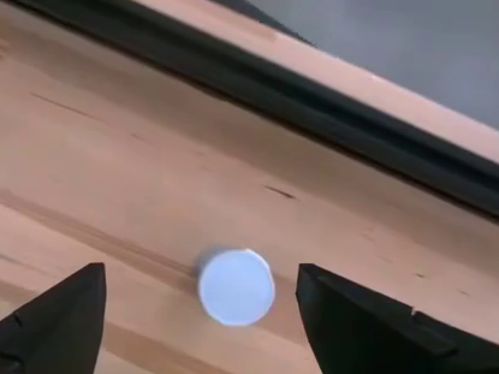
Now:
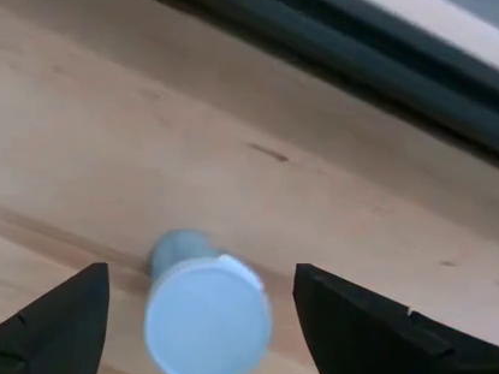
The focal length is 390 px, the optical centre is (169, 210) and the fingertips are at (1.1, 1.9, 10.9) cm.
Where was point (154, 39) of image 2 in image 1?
[197, 114]
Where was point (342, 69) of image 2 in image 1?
[321, 133]
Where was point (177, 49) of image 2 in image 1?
[213, 121]
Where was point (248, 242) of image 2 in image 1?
[269, 255]
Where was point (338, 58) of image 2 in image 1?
[322, 127]
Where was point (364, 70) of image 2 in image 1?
[341, 135]
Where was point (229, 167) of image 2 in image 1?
[252, 203]
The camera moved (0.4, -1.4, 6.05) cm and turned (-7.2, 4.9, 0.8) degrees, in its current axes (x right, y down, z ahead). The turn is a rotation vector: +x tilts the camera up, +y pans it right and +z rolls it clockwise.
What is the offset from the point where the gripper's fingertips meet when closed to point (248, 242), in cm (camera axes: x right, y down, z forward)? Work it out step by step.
Same point in image 1: (269, 255)
Lens distortion: small
Without the rotation = (269, 255) rotated by (7.2, -4.9, -0.8) degrees = (234, 204)
Disparity in y = 204 - 242 = -38 px
Pixels from centre = 204 - 210 = -6 px
Depth = (focal length * move down - pixels from centre * move ahead) / disparity = (390 * (-1.4) - (-6) * 6.05) / (-38) = (-546 - (-36.3)) / (-38) = -509.7 / (-38) = 13.4 cm
Right of the camera = (x - centre x) * depth / focal length = (248 - 169) * 13.4 / 390 = 2.7 cm
Down from the camera = (y - centre y) * depth / focal length = (242 - 210) * 13.4 / 390 = 1.1 cm
Offset = (right, down, depth) - fingertips = (2.7, 1.1, 13.4) - (1.1, 1.9, 10.9) = (1.6, -0.8, 2.5) cm
Between the fingers? no
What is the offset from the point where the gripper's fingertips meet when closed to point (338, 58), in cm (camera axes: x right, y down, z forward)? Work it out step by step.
Same point in image 1: (322, 127)
Lens distortion: small
Without the rotation = (322, 127) rotated by (7.2, -4.9, -0.8) degrees = (288, 75)
Disparity in x = 288 - 338 = -50 px
Pixels from centre = 288 - 169 = 119 px
Depth = (focal length * move right - pixels from centre * move ahead) / disparity = (390 * 0.4 - 119 * 6.05) / (-50) = (156 - 719.95) / (-50) = -563.95 / (-50) = 11.3 cm
Right of the camera = (x - centre x) * depth / focal length = (338 - 169) * 11.3 / 390 = 4.9 cm
Down from the camera = (y - centre y) * depth / focal length = (58 - 210) * 11.3 / 390 = -4.4 cm
Offset = (right, down, depth) - fingertips = (4.9, -4.4, 11.3) - (1.1, 1.9, 10.9) = (3.8, -6.3, 0.4) cm
Between the fingers? no
